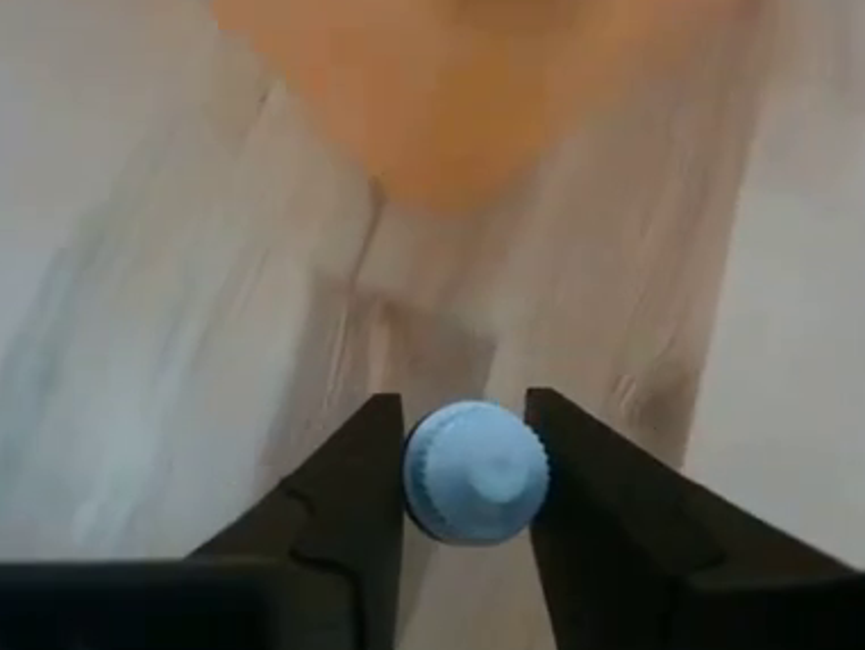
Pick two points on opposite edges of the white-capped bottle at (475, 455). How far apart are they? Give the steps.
True size ≈ 1.7 cm
Endpoints: (475, 401), (475, 544)
Size in pixels = 544 - 401 = 143 px
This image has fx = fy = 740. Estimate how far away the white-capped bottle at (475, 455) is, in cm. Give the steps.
Depth = focal length · true size / size in pixels = 740 · 1.7 / 143 = 8.8 cm
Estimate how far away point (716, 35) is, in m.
0.187
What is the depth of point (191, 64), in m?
0.163
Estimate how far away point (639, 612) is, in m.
0.065
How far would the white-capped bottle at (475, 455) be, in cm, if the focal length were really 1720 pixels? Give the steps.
Depth = focal length · true size / size in pixels = 1720 · 1.7 / 143 = 20.4 cm
